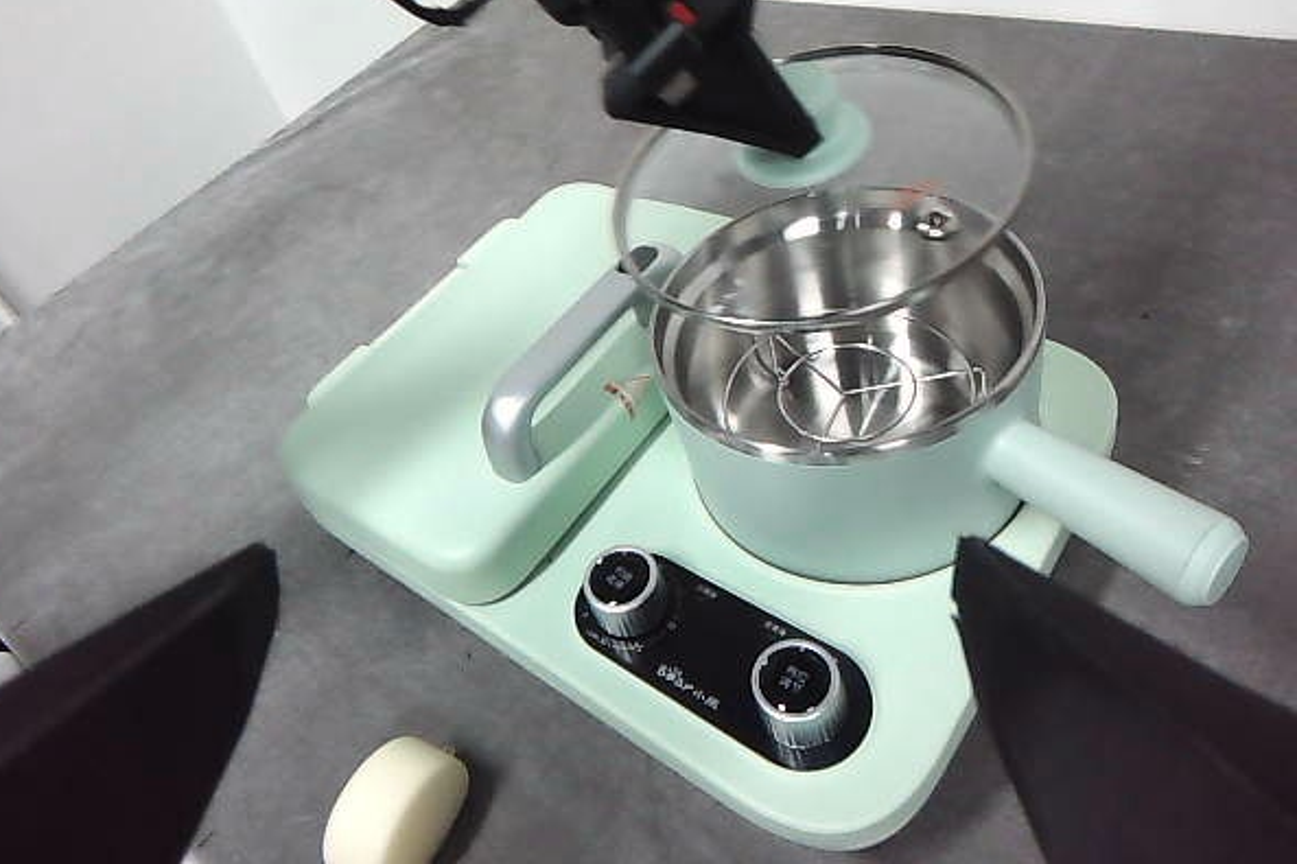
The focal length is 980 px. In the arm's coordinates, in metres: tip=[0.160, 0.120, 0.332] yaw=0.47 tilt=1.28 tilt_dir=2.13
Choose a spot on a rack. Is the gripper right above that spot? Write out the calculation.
Rack: pixel (856, 383)
Spot straight below the gripper: below the picture
Offset right in the picture: about 0.046 m
Offset up in the picture: about 0.217 m
Picture right, in the arm's axes = (cos(yaw), sin(yaw)) = (cos(0.47), sin(0.47)) = (0.892, 0.453)
Picture up, in the arm's axes = (-sin(yaw), cos(yaw)) = (-0.453, 0.892)
Move = offset right * picture right + offset up * picture up = 0.046 * (0.892, 0.453) + 0.217 * (-0.453, 0.892) = (-0.057, 0.214) m
Target = tip + move = (0.160, 0.120) + (-0.057, 0.214) = (0.103, 0.334) m
Length of the move = sqrt((-0.057)^2 + 0.214^2) = 0.221 m
Lined up (within 0.02 m)? 0.221 >= 0.02, so no
